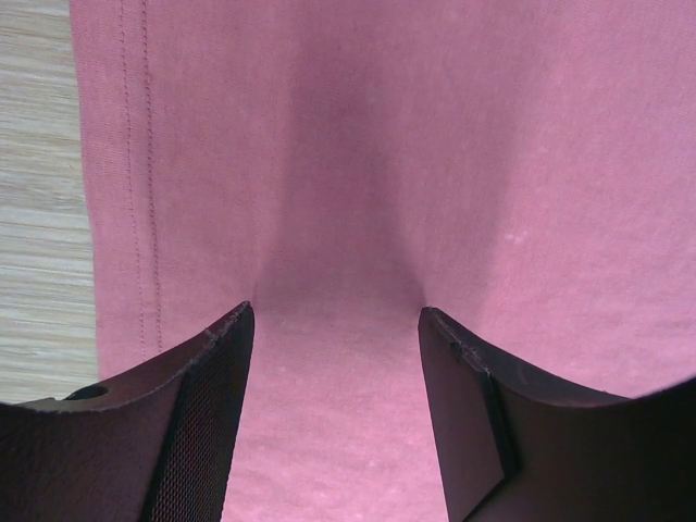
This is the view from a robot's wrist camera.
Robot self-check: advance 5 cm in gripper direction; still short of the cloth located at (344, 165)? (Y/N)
N
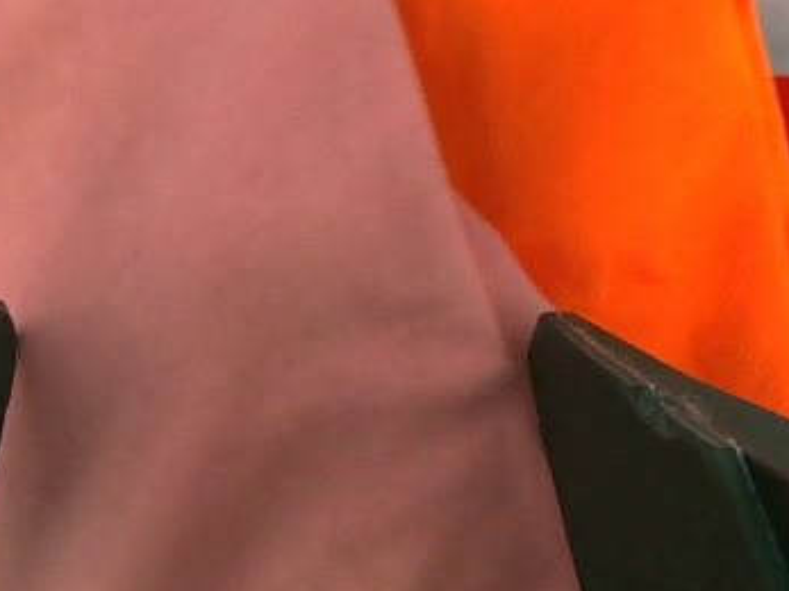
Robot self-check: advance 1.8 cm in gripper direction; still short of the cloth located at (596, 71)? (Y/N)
Y
